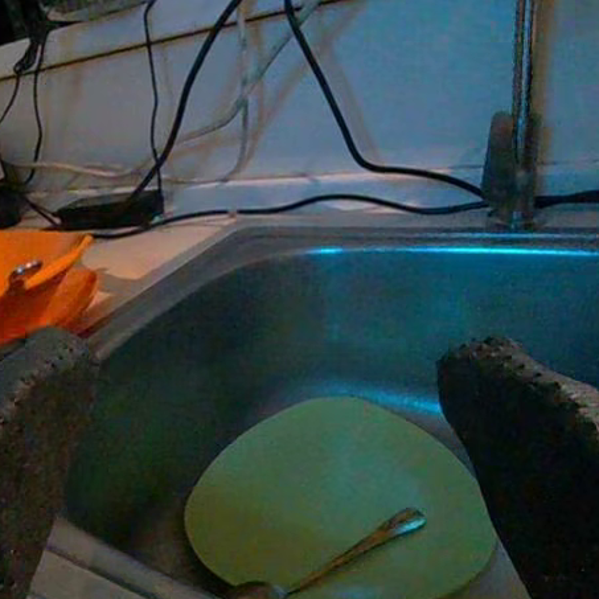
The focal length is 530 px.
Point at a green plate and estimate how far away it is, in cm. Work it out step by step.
Pixel: (336, 503)
Edge pixels: (215, 458), (484, 568)
Apparent size = sqrt((484 - 215)^2 + (568 - 458)^2) = 291 px
Real size ≈ 23.0 cm
Distance from the camera = focal length * real size / apparent size = 530 * 23.0 / 291 = 41.9 cm
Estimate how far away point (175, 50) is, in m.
0.57
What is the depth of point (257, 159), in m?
0.60
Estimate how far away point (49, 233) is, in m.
0.46
